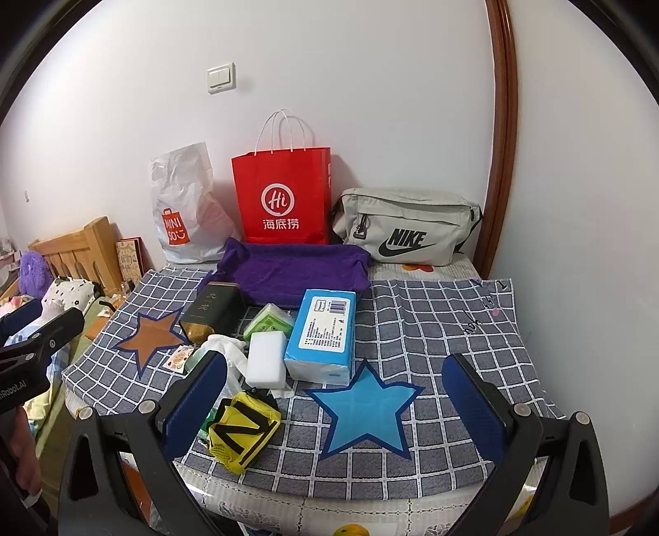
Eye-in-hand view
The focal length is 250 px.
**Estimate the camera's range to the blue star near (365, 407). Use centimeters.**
Estimated at 31 cm.

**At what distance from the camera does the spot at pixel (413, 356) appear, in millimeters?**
Its depth is about 375 mm.

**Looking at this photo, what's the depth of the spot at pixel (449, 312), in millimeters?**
473 mm, roughly.

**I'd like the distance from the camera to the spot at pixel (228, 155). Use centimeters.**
The camera is 64 cm from the spot at pixel (228, 155).

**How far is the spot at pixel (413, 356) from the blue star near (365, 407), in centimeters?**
Best guess: 12 cm.

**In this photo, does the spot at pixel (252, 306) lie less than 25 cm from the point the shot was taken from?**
no

